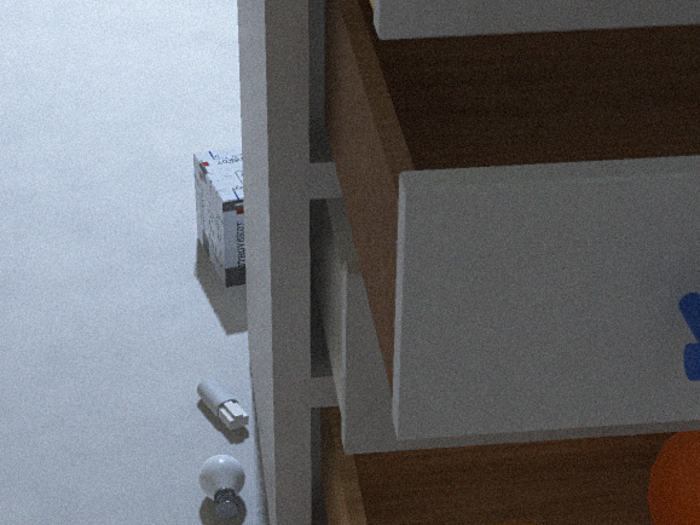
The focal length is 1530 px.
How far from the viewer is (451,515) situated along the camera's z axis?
0.792m

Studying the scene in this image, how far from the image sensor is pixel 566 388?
19.10 inches

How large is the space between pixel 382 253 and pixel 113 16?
3.085ft

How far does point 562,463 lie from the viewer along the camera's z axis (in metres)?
0.818

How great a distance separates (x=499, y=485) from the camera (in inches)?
32.00

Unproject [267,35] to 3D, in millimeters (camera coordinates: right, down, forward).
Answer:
(-33, -91, 615)

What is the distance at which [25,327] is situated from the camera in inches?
38.20

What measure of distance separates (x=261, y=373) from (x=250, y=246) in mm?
78

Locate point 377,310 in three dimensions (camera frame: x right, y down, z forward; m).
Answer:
(0.010, 0.017, 0.534)

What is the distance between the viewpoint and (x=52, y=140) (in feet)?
3.898

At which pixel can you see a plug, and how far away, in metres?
(221, 403), 0.885 metres

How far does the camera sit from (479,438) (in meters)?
0.663

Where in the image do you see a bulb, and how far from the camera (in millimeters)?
(223, 483), 813 millimeters

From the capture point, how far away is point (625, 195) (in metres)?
0.450
